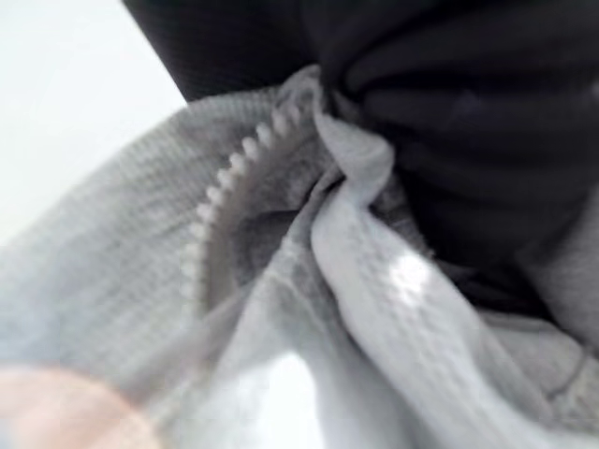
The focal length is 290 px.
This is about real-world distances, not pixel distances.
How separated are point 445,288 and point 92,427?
125 millimetres

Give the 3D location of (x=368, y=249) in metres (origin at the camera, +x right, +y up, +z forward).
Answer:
(0.013, -0.002, 0.063)

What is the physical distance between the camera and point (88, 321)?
0.111 m

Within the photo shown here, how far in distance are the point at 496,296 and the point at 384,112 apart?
0.073 m

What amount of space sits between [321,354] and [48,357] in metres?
0.111

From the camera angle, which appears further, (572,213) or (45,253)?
(45,253)

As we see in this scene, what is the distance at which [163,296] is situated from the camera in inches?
4.20

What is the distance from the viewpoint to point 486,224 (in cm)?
7.2

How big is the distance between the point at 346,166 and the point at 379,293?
0.097 ft

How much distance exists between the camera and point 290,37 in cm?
8.6

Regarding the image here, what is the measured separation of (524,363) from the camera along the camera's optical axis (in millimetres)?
79

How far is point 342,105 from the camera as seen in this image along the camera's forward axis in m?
0.072

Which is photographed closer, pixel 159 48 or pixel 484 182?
pixel 484 182

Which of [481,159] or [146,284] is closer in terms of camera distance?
[481,159]

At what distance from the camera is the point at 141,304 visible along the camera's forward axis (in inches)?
4.26

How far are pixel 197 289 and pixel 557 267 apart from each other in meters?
0.107

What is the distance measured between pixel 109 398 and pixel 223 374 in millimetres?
61

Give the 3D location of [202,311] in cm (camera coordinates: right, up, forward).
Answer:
(-3.5, -2.4, 10.0)

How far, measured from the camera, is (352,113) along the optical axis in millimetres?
72

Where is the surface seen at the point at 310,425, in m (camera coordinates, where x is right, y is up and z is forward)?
(0.001, -0.040, 0.064)

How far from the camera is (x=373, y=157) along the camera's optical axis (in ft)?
0.209
